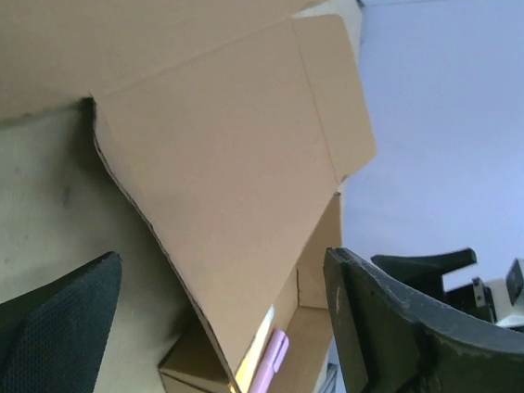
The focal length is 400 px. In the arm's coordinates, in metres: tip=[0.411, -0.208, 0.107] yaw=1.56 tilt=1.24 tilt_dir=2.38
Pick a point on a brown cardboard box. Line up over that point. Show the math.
Brown cardboard box: at (219, 79)
Where the gripper would land: (55, 231)
Error right in the image ~ 0.111 m
Error up in the image ~ 0.089 m
Image right, in the arm's axes = (cos(yaw), sin(yaw)) = (cos(1.56), sin(1.56)) = (0.011, 1.000)
Image up, in the arm's axes = (-sin(yaw), cos(yaw)) = (-1.000, 0.011)
Move = error right * image right + error up * image up = 0.111 * (0.011, 1.000) + 0.089 * (-1.000, 0.011) = (-0.088, 0.112) m
Goal = tip + move = (0.411, -0.208) + (-0.088, 0.112) = (0.323, -0.096) m
Distance to move = sqrt((-0.088)**2 + 0.112**2) = 0.142 m
Already lined up (within 0.02 m)? 0.142 >= 0.02, so no
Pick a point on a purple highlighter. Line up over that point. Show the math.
Purple highlighter: at (279, 342)
Where the gripper would land: (55, 231)
Error right in the image ~ 0.283 m
Error up in the image ~ -0.173 m
Image right, in the arm's axes = (cos(yaw), sin(yaw)) = (cos(1.56), sin(1.56)) = (0.011, 1.000)
Image up, in the arm's axes = (-sin(yaw), cos(yaw)) = (-1.000, 0.011)
Move = error right * image right + error up * image up = 0.283 * (0.011, 1.000) + (-0.173) * (-1.000, 0.011) = (0.176, 0.281) m
Goal = tip + move = (0.411, -0.208) + (0.176, 0.281) = (0.587, 0.073) m
Distance to move = sqrt(0.176**2 + 0.281**2) = 0.332 m
Already lined up (within 0.02 m)? 0.332 >= 0.02, so no
